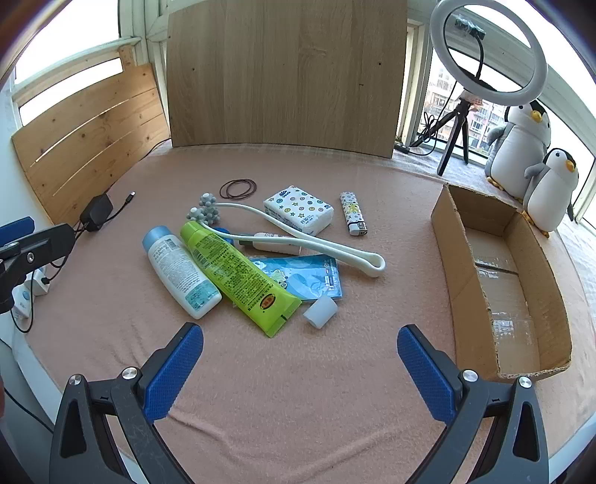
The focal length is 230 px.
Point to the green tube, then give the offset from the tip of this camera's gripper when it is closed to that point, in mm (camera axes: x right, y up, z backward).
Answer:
(238, 275), offset (-61, 19, -94)

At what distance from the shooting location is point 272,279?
0.228 meters

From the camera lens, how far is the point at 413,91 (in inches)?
15.01

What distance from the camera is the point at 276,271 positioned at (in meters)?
0.241

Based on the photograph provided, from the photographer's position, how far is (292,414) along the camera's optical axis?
15.8cm

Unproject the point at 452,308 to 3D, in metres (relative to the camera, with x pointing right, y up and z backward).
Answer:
(0.171, -0.055, -0.211)

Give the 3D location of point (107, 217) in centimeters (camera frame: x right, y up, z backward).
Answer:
(-36.9, 7.9, -32.3)

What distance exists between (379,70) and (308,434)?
1.832 ft

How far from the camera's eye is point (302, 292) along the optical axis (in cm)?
22.7

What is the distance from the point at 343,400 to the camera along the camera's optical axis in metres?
0.166

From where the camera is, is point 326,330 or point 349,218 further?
point 349,218

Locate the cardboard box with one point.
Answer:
(551,282)

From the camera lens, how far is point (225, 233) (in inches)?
9.89

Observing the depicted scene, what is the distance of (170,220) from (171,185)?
11.5 centimetres

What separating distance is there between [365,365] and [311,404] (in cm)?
5.9

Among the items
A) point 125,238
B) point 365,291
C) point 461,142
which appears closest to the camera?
point 365,291

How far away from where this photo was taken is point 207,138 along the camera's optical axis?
0.480 meters

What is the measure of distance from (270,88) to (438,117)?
0.377m

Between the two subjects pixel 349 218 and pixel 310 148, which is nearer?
pixel 349 218
